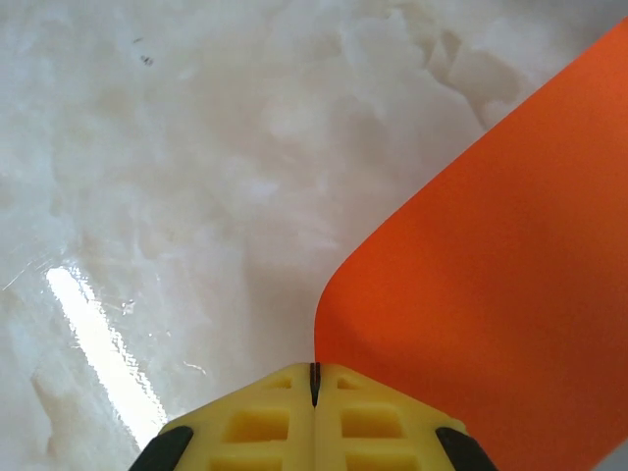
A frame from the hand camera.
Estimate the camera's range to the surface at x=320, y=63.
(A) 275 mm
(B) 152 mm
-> B
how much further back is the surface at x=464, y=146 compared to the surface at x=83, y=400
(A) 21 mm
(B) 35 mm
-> A
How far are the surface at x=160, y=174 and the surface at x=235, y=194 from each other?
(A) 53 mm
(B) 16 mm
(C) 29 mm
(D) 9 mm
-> C
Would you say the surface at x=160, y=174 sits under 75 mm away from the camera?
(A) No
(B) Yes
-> A
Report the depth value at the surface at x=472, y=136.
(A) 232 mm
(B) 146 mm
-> B
